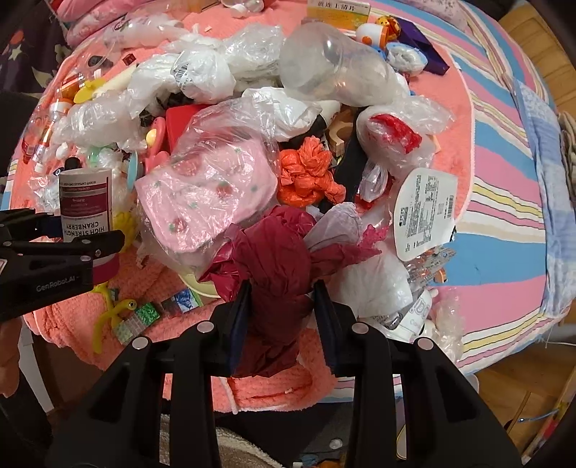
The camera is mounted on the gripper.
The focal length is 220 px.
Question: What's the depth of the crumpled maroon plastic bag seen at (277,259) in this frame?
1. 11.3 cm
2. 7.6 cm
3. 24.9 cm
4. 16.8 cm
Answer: 1

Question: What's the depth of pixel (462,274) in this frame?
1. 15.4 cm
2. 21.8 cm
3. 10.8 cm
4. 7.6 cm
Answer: 2

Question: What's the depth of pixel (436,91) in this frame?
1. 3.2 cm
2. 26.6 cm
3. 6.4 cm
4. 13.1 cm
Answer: 2

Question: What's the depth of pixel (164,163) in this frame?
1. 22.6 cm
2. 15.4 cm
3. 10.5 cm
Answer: 2

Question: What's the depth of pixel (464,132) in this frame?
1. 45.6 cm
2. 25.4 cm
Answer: 2

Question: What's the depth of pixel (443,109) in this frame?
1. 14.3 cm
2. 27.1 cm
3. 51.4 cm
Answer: 1

